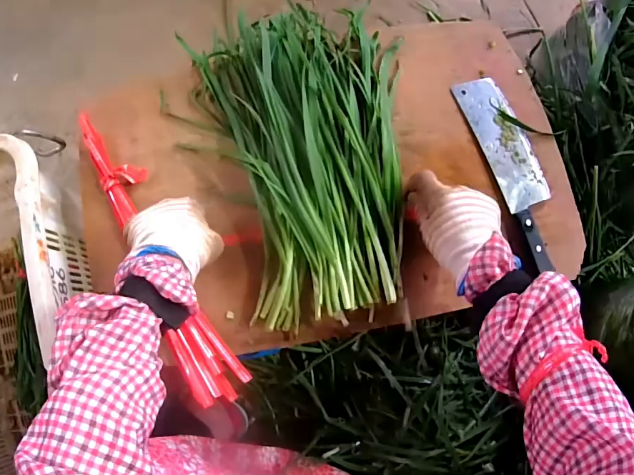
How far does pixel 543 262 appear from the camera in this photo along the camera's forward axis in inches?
18.53

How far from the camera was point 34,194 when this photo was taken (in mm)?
446

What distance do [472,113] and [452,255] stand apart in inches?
8.32

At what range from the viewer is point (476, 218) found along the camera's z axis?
0.41 metres

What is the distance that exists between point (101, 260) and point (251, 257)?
0.579ft

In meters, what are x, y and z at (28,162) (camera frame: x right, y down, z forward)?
(-0.348, -0.101, 0.450)

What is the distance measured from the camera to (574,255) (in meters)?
0.49

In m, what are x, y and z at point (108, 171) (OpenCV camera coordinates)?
(-0.247, -0.084, 0.483)

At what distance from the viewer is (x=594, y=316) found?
59.8 centimetres

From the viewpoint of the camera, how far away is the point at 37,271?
0.42 meters

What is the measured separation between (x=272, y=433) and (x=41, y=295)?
451mm

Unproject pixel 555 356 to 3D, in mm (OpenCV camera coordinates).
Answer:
(194, 88, 304)

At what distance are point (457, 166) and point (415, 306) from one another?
176mm

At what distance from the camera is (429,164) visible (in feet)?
1.66

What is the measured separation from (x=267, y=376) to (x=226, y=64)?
499 mm

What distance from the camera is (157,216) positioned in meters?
0.40

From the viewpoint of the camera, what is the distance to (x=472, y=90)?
1.717ft
